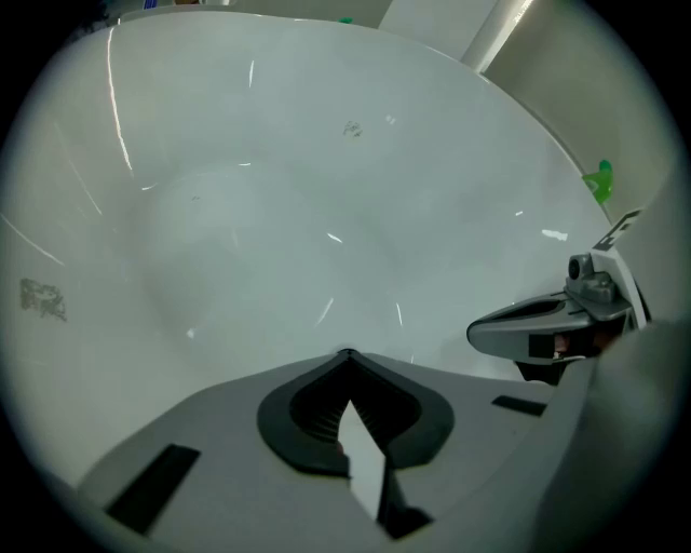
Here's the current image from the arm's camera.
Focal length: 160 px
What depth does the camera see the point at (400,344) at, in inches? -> Roughly 12 in.
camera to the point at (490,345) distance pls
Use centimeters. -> I'd say 11 cm.
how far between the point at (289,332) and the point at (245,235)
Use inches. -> It's about 8 in.
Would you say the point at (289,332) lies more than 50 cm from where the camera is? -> no
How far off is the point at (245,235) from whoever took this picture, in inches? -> The depth is 12 in.
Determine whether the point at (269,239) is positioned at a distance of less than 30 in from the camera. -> yes
